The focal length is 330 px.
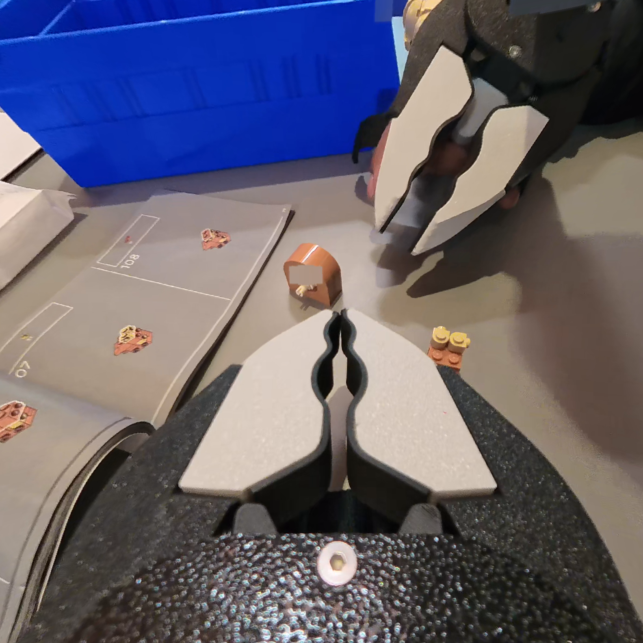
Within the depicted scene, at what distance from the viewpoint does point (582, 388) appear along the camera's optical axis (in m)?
0.161

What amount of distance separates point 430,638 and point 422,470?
0.091ft

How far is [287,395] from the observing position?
8.4cm

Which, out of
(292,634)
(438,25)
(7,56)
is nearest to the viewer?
(292,634)

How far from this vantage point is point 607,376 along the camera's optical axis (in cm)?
16.3

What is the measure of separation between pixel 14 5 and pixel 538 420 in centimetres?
47.9

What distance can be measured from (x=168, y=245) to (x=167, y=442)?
217 mm

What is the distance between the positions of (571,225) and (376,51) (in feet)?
0.601

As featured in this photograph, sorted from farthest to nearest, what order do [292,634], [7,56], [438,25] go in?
[7,56] > [438,25] > [292,634]

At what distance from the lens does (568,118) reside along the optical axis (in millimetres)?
167

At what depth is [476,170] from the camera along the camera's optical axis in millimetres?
172

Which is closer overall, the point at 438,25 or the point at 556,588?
the point at 556,588

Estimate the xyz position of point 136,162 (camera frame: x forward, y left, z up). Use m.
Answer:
(0.298, 0.156, 0.133)

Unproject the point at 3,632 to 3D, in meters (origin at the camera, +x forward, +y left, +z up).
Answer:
(0.118, 0.114, -0.112)

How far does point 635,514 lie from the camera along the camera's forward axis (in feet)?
0.419

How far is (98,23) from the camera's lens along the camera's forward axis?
37.3 cm

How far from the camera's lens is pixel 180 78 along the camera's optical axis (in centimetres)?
24.5

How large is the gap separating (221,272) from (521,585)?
226mm

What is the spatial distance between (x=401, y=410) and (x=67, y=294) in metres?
0.249

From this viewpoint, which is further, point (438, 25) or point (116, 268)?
point (116, 268)

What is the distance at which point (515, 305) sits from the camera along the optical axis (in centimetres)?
19.5

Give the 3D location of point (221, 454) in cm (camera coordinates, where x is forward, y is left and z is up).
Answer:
(6.9, 2.1, -2.9)
